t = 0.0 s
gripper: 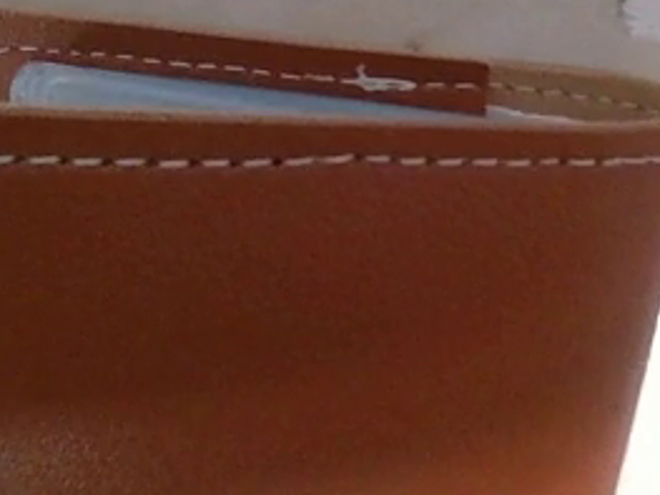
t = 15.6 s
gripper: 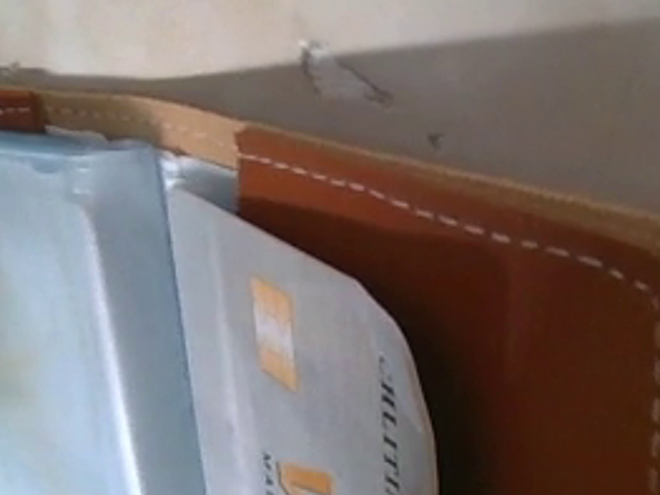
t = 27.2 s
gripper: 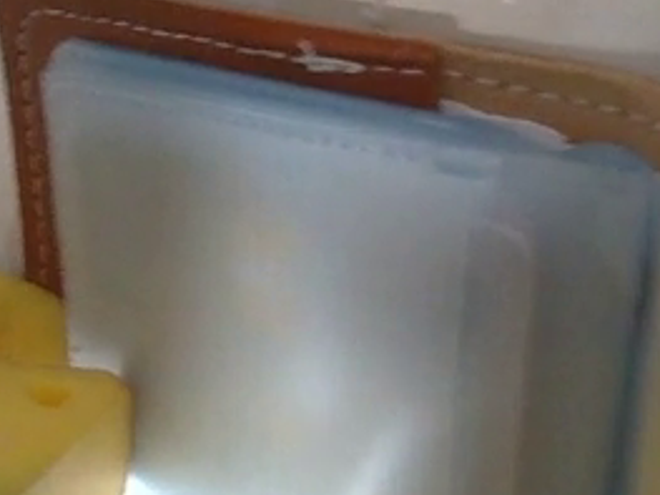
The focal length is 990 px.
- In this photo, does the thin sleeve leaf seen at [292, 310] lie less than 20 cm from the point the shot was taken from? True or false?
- True
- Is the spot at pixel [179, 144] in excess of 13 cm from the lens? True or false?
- False
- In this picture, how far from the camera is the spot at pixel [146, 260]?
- 10.8 cm
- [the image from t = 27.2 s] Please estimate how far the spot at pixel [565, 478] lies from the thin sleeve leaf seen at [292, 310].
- 3.0 cm
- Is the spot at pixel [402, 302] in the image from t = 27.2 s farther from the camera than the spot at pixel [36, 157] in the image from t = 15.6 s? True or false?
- False
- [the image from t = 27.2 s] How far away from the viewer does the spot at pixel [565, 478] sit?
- 8.5 cm
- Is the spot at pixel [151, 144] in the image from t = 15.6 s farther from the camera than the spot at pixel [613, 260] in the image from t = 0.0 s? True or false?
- True
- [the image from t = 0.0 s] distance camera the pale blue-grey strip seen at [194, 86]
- 10.4 cm
